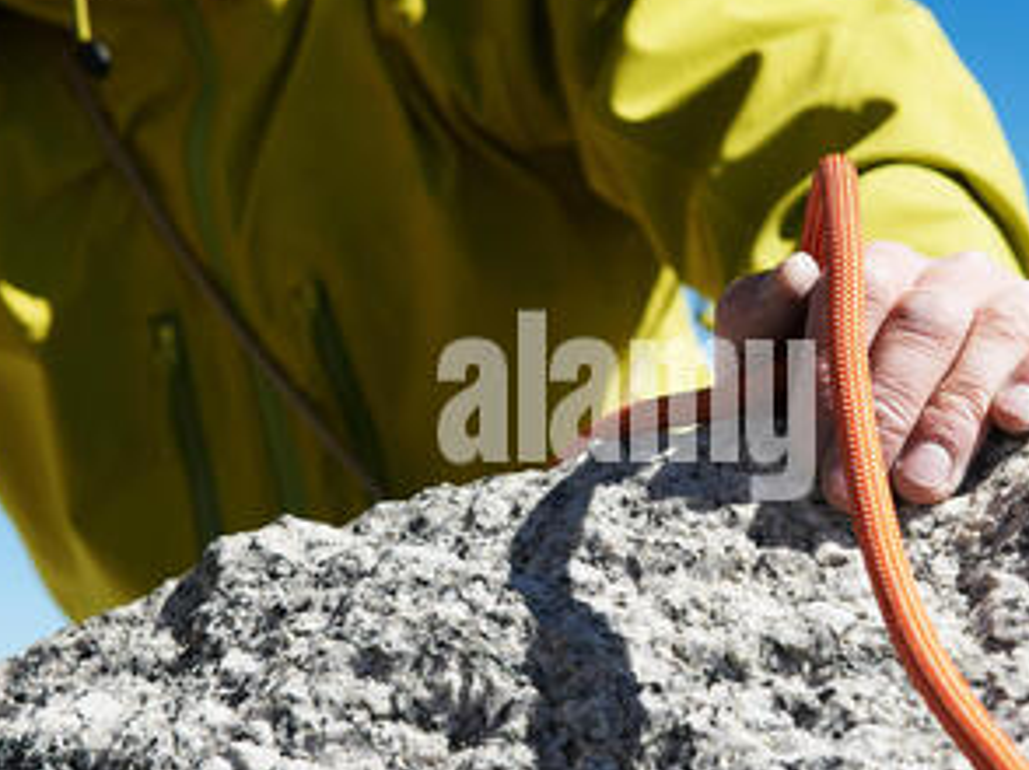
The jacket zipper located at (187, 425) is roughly 0.013 metres across.
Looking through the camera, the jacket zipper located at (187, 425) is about 0.952 metres away.
